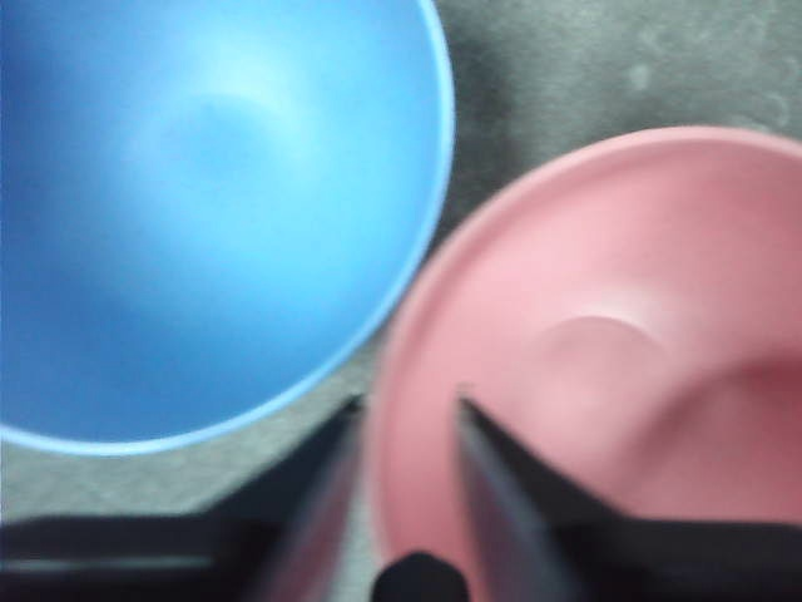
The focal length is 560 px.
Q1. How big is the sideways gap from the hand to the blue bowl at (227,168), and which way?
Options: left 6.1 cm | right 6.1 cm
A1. left 6.1 cm

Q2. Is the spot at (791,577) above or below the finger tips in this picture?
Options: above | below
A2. below

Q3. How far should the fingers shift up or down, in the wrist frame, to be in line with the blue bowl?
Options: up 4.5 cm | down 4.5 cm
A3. up 4.5 cm

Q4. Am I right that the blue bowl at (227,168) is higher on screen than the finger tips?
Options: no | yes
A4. yes

